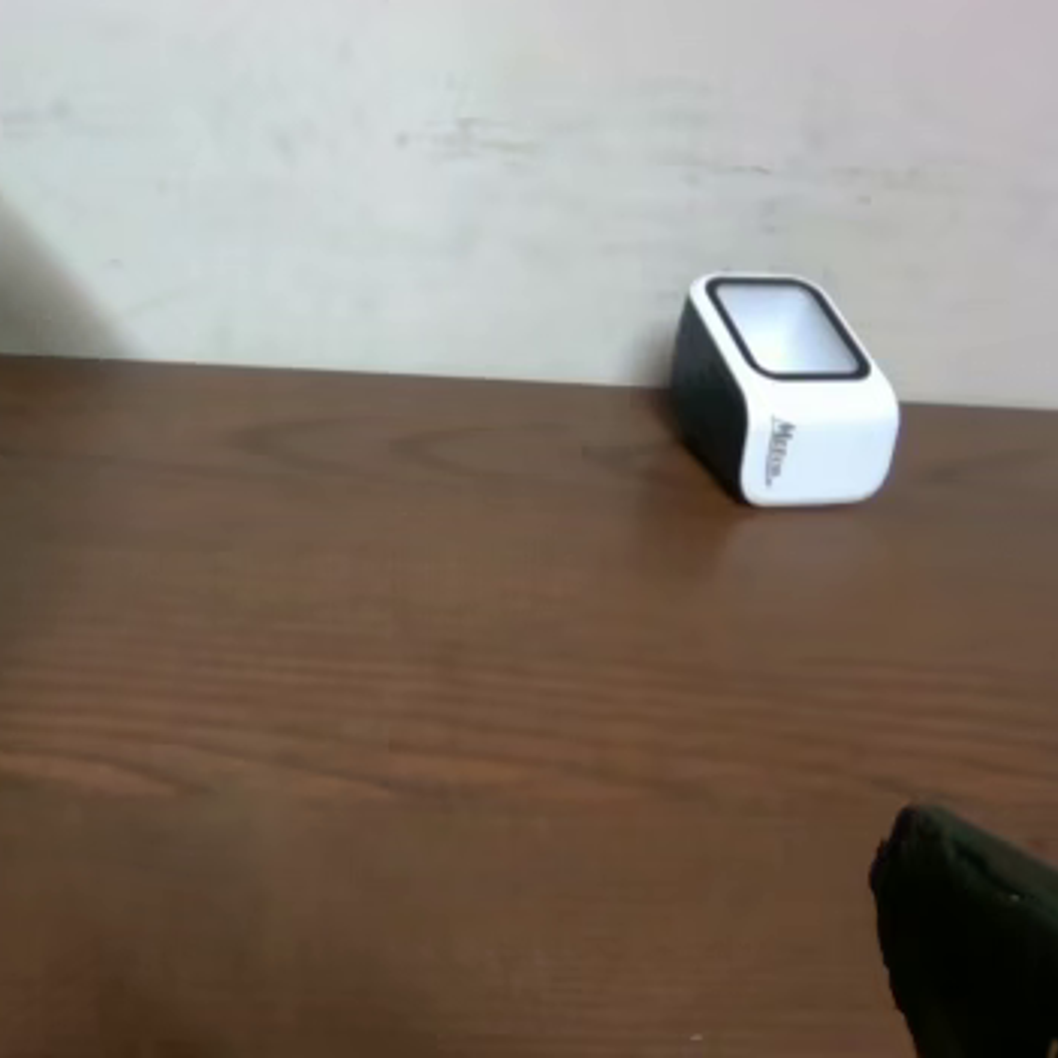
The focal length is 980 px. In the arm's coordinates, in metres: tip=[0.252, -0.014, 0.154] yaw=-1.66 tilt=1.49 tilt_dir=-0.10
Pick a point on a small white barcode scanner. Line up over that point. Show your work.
Small white barcode scanner: pixel (782, 390)
Going straight down, the gripper lands: below the image
Offset right in the image ≈ 0.200 m
Offset up in the image ≈ 0.378 m
Image right, in the arm's axes = (cos(yaw), sin(yaw)) = (cos(-1.66), sin(-1.66)) = (-0.089, -0.996)
Image up, in the arm's axes = (-sin(yaw), cos(yaw)) = (0.996, -0.089)
Move = offset right × image right + offset up × image up = 0.200 × (-0.089, -0.996) + 0.378 × (0.996, -0.089) = (0.359, -0.233) m
Target = tip + move = (0.252, -0.014) + (0.359, -0.233) = (0.611, -0.247) m
Distance to move = √(0.359² + (-0.233)²) = 0.428 m
Already lined up (within 0.02 m)? 0.428 ≥ 0.02, so no
